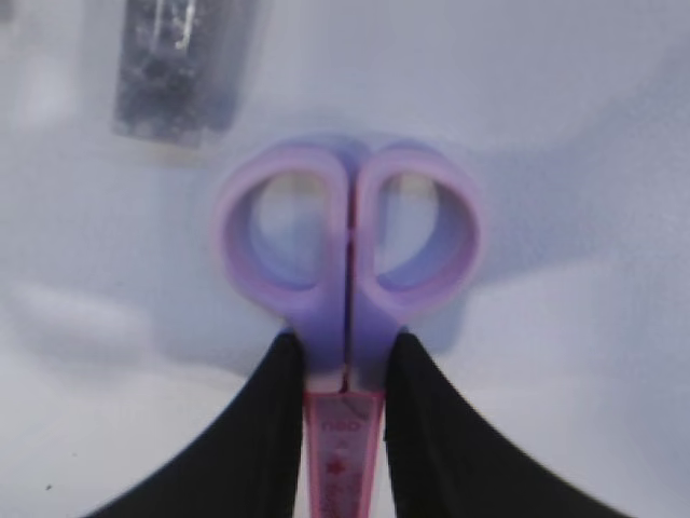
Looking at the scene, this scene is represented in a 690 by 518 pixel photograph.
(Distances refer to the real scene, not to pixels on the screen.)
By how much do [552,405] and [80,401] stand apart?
4.47 inches

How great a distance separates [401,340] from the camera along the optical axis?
11.3 cm

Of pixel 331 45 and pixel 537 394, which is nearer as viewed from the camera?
pixel 331 45

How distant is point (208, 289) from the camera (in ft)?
0.370

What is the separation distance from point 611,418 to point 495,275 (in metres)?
0.055

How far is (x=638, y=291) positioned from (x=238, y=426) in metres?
0.089

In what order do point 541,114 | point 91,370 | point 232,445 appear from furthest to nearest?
point 91,370
point 541,114
point 232,445

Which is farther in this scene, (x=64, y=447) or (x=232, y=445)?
(x=64, y=447)

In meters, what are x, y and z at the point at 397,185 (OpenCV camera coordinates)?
(0.010, -0.010, 0.101)

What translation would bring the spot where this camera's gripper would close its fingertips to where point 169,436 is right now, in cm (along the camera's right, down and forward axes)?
(-4.3, 2.3, 1.1)

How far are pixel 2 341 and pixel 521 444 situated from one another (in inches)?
4.95

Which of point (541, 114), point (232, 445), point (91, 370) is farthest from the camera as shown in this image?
point (91, 370)

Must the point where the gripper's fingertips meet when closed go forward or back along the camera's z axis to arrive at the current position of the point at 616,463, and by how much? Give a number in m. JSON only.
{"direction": "forward", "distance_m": 0.020}

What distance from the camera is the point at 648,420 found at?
0.441 feet

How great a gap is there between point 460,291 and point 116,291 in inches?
2.88

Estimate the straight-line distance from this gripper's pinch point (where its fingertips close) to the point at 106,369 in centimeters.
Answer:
5.4

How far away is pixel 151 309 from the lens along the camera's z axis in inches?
4.50

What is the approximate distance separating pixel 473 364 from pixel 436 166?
0.051m

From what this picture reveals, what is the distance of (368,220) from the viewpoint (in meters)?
0.101

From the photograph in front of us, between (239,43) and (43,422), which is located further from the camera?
(43,422)

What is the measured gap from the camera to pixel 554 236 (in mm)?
110

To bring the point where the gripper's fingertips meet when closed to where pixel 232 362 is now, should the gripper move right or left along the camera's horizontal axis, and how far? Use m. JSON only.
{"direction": "left", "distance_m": 0.025}

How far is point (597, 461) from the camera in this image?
0.462 ft

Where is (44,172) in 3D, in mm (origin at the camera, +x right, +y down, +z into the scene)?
(-56, -12, 100)

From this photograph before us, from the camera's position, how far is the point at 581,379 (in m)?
0.128

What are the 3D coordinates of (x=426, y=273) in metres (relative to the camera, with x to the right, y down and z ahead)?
(0.016, 0.007, 0.109)

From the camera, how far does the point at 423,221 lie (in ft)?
0.345
